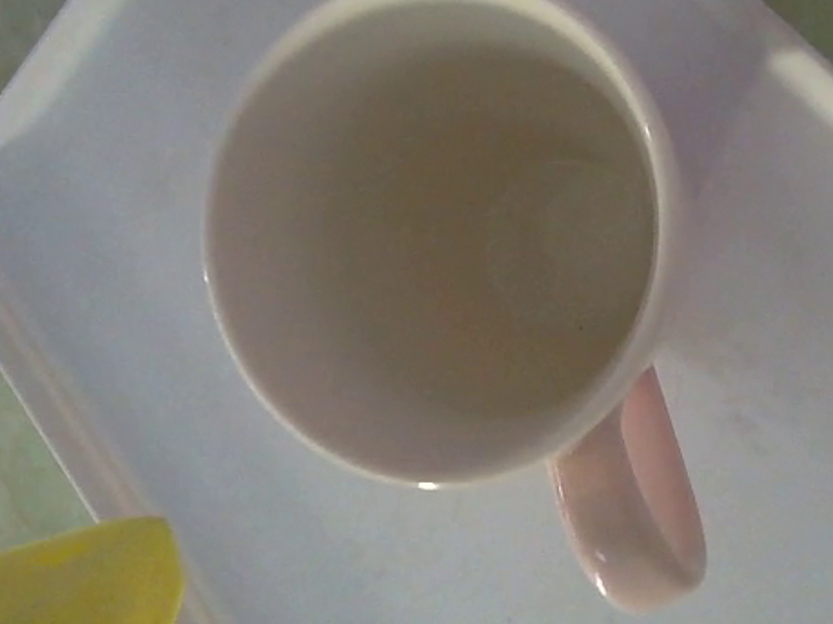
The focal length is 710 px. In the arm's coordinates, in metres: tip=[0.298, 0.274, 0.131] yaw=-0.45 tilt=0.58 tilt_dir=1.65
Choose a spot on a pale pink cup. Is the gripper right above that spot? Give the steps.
Pale pink cup: pixel (440, 220)
Going straight down, the gripper lands at: (574, 497)
Error right in the picture ≈ -0.047 m
Error up in the picture ≈ 0.054 m
Picture right, in the arm's axes = (cos(yaw), sin(yaw)) = (cos(-0.45), sin(-0.45)) = (0.900, -0.435)
Picture up, in the arm's axes = (-sin(yaw), cos(yaw)) = (0.435, 0.900)
Move = error right × picture right + error up × picture up = -0.047 × (0.900, -0.435) + 0.054 × (0.435, 0.900) = (-0.019, 0.069) m
Target = tip + move = (0.298, 0.274) + (-0.019, 0.069) = (0.279, 0.343) m
Distance to move = √((-0.019)² + 0.069²) = 0.072 m
Lined up (within 0.02 m)? 0.072 ≥ 0.02, so no
